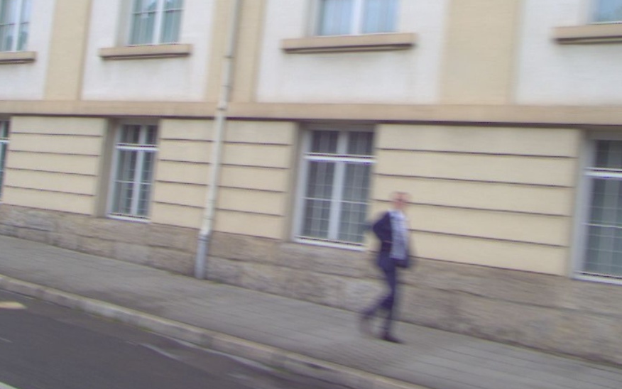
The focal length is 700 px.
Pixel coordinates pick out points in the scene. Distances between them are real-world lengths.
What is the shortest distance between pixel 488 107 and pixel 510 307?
2.71 metres

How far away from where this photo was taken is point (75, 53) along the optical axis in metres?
14.8

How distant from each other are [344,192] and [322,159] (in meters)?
0.66

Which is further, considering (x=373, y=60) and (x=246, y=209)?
(x=246, y=209)

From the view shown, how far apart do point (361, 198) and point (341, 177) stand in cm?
47

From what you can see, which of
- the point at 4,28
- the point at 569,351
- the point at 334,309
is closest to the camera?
the point at 569,351

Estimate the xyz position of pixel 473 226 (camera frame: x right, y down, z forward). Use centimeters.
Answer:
(234, 44, 1015)

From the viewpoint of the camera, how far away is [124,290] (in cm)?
1009

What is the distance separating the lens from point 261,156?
39.6 ft

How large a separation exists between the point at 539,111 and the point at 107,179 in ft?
28.2

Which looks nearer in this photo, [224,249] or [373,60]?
[373,60]

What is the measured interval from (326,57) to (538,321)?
524 cm

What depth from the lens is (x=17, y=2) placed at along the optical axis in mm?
16431

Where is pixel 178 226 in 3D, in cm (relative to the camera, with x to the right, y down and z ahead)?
(-244, 57, 1283)

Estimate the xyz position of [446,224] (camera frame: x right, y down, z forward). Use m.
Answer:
(1.99, 0.43, 10.34)

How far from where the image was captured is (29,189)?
15.0 metres

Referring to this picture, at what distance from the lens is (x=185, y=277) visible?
12329 mm

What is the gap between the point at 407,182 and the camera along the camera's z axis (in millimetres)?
10679

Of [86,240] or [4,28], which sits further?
[4,28]

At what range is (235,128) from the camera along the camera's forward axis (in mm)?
12384

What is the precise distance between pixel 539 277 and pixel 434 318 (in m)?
1.56

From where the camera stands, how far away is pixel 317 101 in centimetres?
1170

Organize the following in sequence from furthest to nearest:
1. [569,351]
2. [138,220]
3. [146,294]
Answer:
1. [138,220]
2. [146,294]
3. [569,351]
